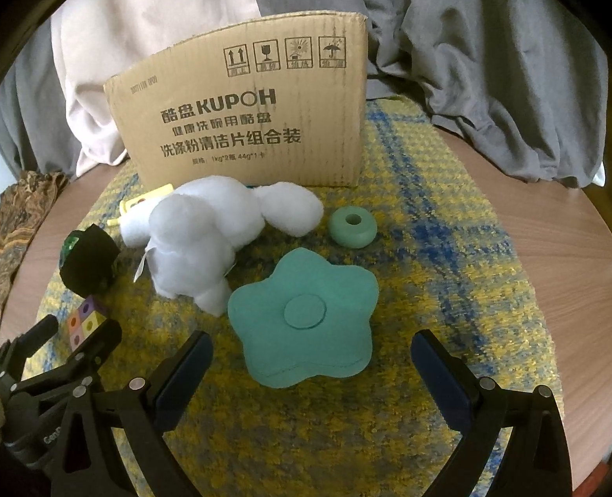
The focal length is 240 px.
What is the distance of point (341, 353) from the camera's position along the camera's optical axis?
0.10 metres

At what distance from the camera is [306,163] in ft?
0.63

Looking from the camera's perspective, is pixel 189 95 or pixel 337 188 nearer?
pixel 189 95

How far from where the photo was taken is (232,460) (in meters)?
0.08

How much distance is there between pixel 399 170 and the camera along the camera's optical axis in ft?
0.75

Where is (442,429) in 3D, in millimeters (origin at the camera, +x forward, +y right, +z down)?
(85, 71, 94)

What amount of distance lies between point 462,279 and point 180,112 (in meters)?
0.25

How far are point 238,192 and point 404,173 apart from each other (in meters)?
0.17

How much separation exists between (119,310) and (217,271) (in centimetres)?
10.6

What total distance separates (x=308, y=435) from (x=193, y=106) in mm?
232

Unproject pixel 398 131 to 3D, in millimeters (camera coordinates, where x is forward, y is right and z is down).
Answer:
(293, 127, -165)

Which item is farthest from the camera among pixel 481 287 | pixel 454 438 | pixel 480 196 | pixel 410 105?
pixel 410 105

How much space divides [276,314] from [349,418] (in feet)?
0.22

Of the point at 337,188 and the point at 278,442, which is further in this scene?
the point at 337,188

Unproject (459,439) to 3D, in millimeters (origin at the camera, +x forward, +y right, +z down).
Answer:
(78, 82, 101)

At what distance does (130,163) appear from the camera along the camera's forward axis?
32.6cm

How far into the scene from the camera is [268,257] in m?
0.17

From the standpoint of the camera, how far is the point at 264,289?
0.12 m

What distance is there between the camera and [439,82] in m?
0.29

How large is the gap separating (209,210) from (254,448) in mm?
129

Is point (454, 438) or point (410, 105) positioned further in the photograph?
point (410, 105)

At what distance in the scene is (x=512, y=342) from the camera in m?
0.11

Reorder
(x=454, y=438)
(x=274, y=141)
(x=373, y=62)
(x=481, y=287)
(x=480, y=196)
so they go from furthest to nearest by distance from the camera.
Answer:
1. (x=373, y=62)
2. (x=480, y=196)
3. (x=274, y=141)
4. (x=481, y=287)
5. (x=454, y=438)
